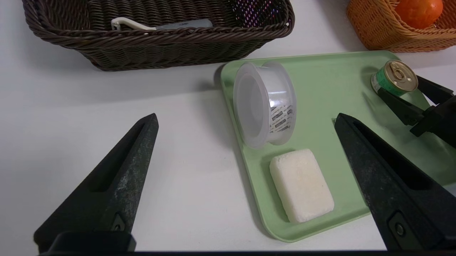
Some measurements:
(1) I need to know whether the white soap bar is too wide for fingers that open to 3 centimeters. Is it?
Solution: yes
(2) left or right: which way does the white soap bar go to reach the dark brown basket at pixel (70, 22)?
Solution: left
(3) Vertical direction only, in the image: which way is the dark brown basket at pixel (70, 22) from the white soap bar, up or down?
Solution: up
